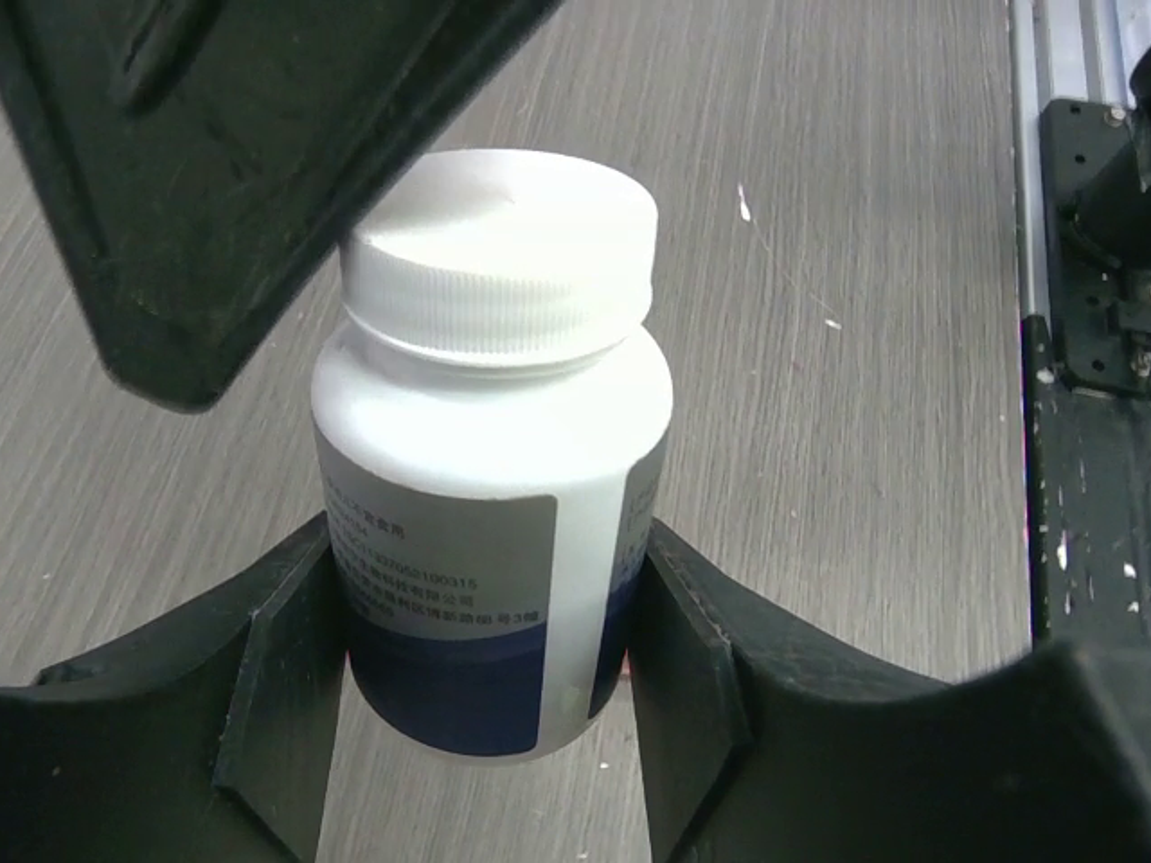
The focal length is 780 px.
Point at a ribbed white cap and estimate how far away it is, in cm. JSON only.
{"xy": [502, 245], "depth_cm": 8.5}
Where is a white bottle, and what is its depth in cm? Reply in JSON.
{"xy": [490, 522], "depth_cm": 9.4}
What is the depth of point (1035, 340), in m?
0.403
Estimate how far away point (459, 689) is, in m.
0.114
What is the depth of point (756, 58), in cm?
49.7
